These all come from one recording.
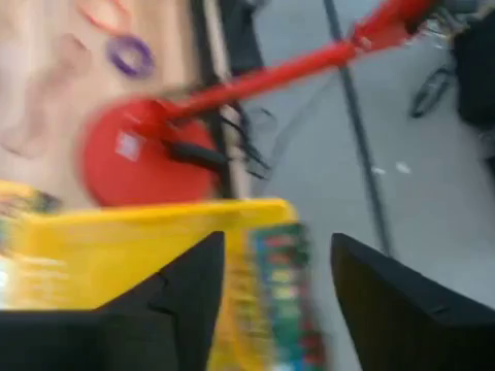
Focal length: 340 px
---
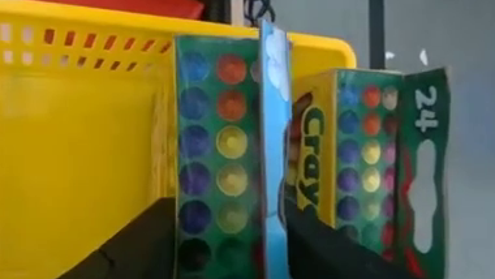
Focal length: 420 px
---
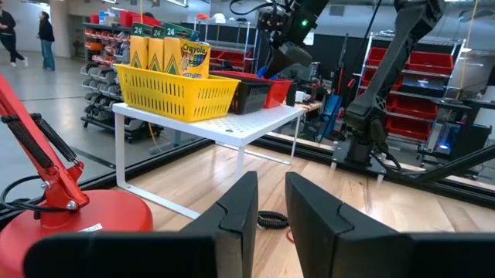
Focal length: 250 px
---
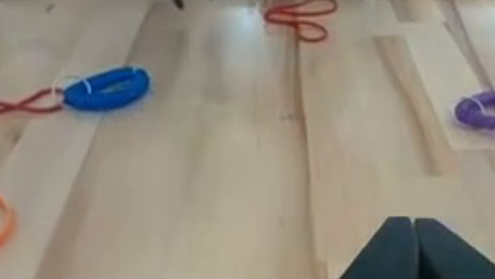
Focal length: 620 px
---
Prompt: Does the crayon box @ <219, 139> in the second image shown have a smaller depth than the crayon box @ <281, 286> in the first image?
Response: yep

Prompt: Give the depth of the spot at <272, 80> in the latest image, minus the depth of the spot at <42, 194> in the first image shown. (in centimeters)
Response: 15.1 centimeters

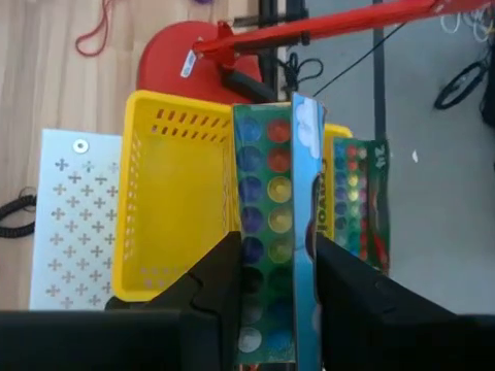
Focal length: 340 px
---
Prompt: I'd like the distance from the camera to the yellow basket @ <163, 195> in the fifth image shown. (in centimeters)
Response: 23.8 centimeters

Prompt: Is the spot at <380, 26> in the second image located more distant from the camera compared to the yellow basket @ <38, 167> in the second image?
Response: yep

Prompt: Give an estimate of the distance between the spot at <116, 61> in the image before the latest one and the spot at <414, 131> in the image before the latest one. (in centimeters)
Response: 24.4 centimeters

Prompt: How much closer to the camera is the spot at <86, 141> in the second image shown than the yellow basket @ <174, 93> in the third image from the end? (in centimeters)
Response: 13.7 centimeters

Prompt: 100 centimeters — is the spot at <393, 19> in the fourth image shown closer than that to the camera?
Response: yep

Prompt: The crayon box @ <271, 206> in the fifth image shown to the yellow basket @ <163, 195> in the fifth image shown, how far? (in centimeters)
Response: 15.9 centimeters

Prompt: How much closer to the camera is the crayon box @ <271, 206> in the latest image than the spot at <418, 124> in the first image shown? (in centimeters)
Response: 171.8 centimeters

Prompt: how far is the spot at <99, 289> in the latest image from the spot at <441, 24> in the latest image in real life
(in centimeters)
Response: 227.3 centimeters

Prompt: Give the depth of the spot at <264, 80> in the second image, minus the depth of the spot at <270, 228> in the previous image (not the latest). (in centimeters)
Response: -24.9 centimeters

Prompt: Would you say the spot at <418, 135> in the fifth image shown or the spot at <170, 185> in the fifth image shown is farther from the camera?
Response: the spot at <418, 135> in the fifth image shown

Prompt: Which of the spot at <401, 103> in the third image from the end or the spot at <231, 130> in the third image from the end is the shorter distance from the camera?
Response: the spot at <231, 130> in the third image from the end

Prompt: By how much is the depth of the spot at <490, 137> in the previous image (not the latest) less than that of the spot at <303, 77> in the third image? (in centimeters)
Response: 206.8 centimeters

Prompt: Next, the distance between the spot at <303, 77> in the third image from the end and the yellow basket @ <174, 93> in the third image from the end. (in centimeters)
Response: 230.5 centimeters

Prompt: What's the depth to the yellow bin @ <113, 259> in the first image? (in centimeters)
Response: 22.0 centimeters

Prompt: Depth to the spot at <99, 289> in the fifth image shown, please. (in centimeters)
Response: 21.8 centimeters

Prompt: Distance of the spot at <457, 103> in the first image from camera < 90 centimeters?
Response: nope

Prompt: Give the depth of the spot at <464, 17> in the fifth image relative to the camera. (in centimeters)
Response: 196.4 centimeters

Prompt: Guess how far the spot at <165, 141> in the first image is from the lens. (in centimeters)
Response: 35.6 centimeters

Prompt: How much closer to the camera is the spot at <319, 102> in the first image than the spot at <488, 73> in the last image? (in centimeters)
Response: 34.8 centimeters

